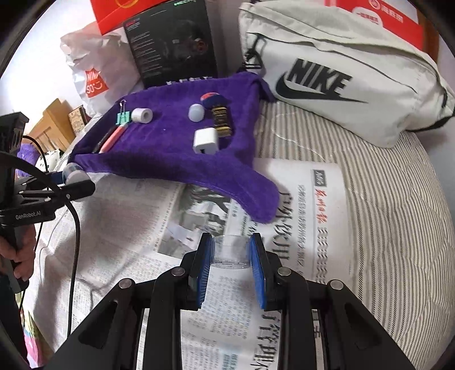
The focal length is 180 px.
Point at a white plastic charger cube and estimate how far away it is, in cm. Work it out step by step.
Position in the image: (206, 138)
Endpoints: (193, 141), (218, 140)
Apparent size = √((218 − 193)² + (141 − 140)²) = 25 px
Physical size ≈ 2.7 cm
Depth = focal length × physical size / apparent size = 180 × 2.7 / 25 = 19.4 cm
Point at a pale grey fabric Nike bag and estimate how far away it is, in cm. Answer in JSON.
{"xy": [329, 62], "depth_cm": 15.4}
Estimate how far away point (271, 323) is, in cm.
10.4
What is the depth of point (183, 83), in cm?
28.7
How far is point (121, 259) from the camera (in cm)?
14.8
